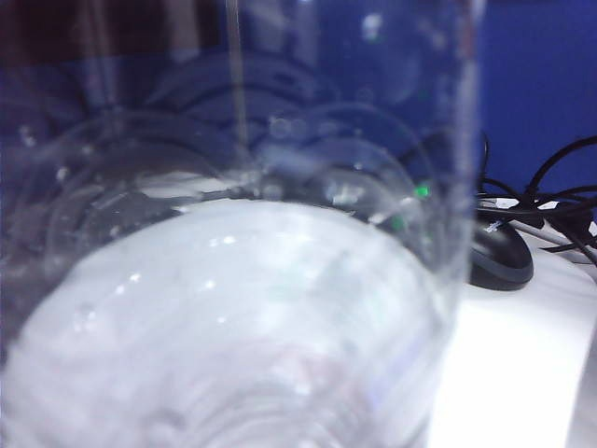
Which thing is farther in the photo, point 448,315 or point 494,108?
point 494,108

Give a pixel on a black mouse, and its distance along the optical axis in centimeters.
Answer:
(499, 257), 26.6 centimeters

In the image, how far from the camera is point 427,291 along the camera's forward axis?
0.854 feet

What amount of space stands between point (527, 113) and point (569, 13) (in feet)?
0.314

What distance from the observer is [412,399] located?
0.630 feet

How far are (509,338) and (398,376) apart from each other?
7.6cm

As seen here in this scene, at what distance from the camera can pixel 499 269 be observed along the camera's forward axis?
0.867ft

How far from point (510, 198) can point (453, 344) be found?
0.686 ft

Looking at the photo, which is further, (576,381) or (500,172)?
(500,172)

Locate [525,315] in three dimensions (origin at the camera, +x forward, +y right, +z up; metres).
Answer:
(0.250, 0.129, -0.053)

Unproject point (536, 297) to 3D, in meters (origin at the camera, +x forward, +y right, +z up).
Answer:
(0.265, 0.144, -0.045)

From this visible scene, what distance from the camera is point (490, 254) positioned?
0.873 feet

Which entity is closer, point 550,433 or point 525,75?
point 550,433

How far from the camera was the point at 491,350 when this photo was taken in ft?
0.739

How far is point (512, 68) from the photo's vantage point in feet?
1.438

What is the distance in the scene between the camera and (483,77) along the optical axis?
0.456 meters

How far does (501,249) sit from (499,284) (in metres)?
0.022

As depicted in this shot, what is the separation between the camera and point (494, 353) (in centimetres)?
22.4
